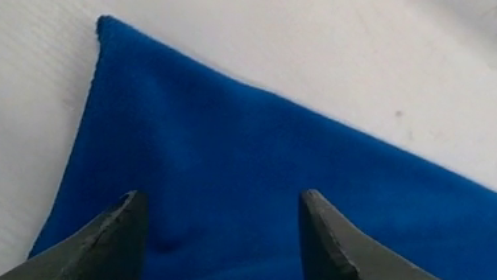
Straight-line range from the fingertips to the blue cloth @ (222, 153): 7.2 cm.
